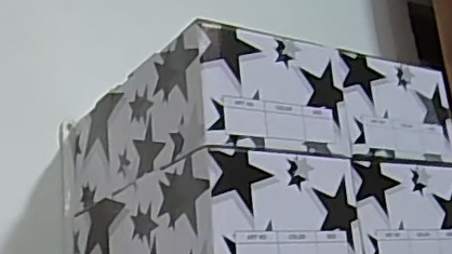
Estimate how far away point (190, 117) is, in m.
0.594
